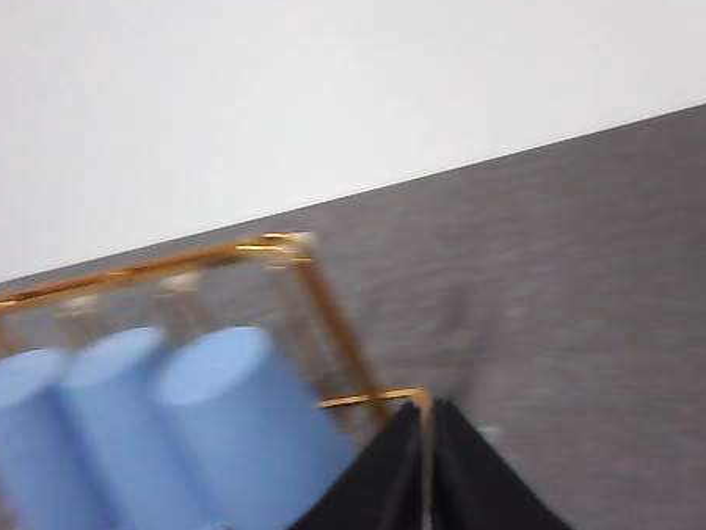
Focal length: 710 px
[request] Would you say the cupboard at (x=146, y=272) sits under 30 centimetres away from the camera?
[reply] No.
